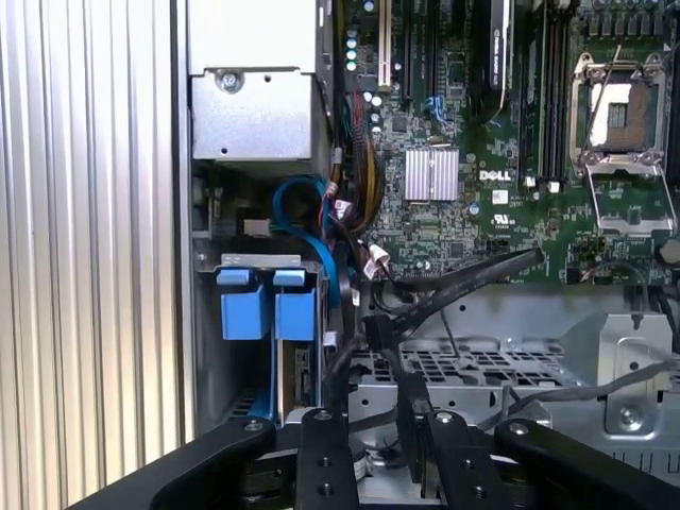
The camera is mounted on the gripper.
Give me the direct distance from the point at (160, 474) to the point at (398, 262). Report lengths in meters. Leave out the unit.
0.29
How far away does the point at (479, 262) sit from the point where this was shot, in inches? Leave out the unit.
14
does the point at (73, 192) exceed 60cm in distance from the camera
No
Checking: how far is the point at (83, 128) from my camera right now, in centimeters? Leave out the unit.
38
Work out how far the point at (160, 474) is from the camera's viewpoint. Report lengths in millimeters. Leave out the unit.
88
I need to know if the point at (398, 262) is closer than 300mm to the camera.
No
